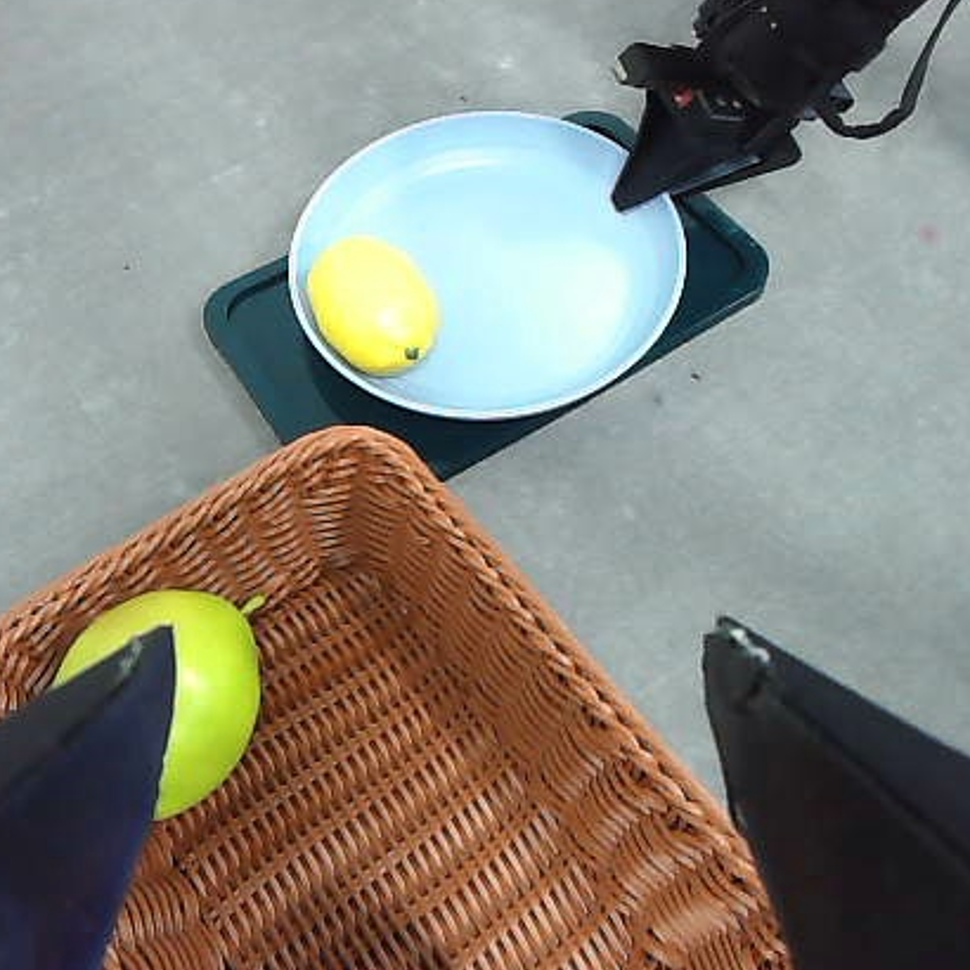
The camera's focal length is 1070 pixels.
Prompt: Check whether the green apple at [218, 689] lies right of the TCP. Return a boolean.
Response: false

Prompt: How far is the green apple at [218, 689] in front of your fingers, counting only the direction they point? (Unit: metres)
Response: 0.217

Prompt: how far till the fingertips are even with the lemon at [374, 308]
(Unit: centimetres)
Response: 38.2

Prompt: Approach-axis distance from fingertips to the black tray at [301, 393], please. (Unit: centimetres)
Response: 40.4

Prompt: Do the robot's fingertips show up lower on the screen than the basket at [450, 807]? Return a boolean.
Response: false

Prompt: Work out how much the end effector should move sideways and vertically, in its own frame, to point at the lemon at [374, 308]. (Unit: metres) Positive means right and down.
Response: [-0.032, 0.047]

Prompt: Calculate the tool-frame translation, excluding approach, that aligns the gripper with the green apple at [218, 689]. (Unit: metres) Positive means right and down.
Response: [-0.081, 0.148]

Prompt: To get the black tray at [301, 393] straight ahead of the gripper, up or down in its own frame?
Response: down

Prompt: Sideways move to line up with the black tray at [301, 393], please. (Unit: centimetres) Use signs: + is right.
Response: -7.2

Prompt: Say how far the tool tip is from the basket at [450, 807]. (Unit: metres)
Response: 0.022

